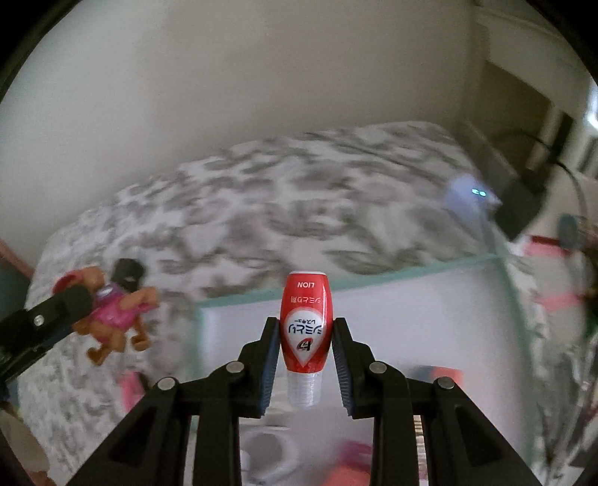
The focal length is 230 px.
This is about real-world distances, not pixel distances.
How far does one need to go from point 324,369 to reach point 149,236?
304 mm

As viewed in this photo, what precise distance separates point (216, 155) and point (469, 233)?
409 mm

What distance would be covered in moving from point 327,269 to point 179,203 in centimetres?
25.5

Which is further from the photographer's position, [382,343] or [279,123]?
[279,123]

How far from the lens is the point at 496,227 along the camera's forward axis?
0.18 metres

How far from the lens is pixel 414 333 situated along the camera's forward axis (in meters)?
0.17

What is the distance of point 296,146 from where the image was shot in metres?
0.33

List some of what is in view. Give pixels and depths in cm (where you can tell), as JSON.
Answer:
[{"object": "teal-rimmed tray", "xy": [430, 264]}, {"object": "red bottle", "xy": [307, 322], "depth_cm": 10.7}]

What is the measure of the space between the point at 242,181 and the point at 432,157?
0.28 meters

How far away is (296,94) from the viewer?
0.32 meters

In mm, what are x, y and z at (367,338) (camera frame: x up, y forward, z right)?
(-63, 180, 54)

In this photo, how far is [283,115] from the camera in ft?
1.16

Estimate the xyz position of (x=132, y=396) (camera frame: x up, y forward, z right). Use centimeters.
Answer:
(-15.4, 17.8, -19.8)

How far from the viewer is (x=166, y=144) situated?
363 mm

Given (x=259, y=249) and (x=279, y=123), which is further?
(x=279, y=123)

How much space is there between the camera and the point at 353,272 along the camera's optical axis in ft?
0.70

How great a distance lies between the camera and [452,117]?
331 mm

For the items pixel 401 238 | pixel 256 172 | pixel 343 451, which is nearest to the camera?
pixel 343 451
